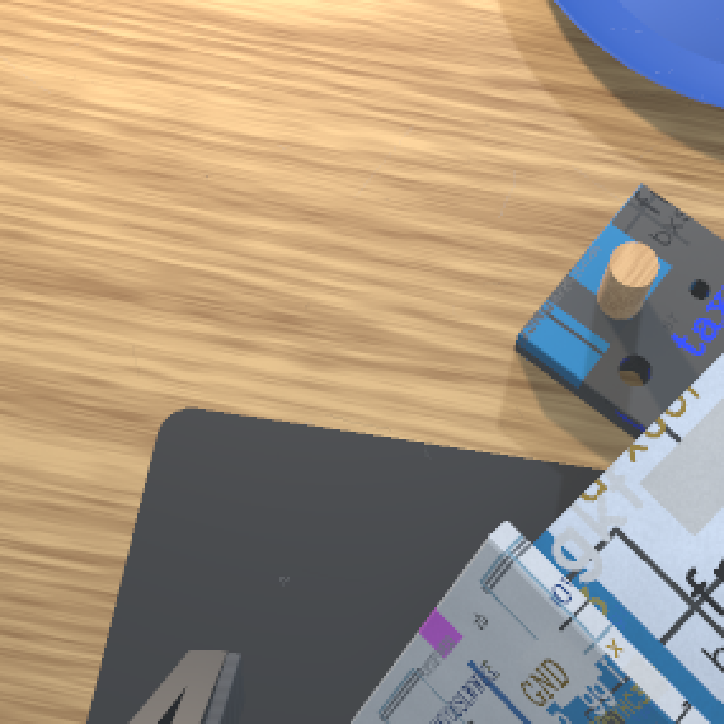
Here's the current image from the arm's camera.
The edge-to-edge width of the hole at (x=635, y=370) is 1.2cm.
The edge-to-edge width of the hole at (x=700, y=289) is 0.8cm.
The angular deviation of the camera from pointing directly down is 19 degrees.
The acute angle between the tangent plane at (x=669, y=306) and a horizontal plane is 0 degrees.
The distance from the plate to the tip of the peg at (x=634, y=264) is 3.0cm.
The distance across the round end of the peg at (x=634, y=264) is 1.7cm.
